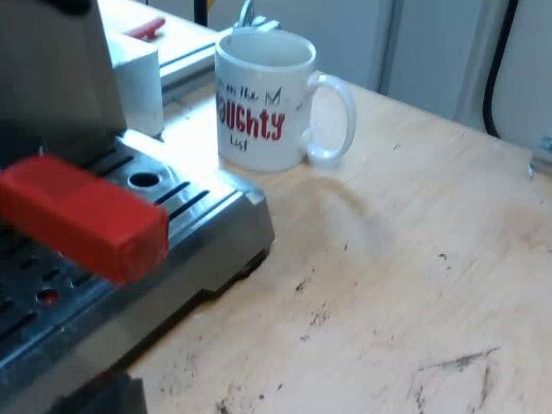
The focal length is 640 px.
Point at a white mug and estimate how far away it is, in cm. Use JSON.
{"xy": [269, 79], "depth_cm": 50.1}
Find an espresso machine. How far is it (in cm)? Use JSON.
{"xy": [71, 323], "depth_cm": 32.2}
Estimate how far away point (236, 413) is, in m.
0.361
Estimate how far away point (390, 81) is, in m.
1.384
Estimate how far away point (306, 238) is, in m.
0.491
